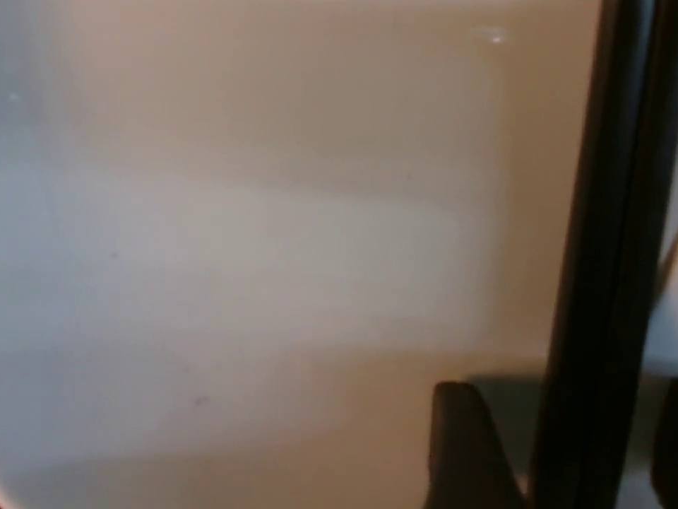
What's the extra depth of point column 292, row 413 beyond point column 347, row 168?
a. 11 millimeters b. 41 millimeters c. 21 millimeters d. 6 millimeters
c
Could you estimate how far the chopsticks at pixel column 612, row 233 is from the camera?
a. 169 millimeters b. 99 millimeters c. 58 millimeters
b
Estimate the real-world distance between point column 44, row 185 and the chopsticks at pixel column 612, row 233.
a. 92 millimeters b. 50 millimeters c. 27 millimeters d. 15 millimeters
a
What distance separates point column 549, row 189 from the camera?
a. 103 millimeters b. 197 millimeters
a
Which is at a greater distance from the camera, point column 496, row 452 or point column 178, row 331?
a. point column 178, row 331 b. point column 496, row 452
a
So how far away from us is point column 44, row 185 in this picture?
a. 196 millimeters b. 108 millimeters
b
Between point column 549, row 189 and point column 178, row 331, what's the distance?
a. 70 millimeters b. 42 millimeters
a
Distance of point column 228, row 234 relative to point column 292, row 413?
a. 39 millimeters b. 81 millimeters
a
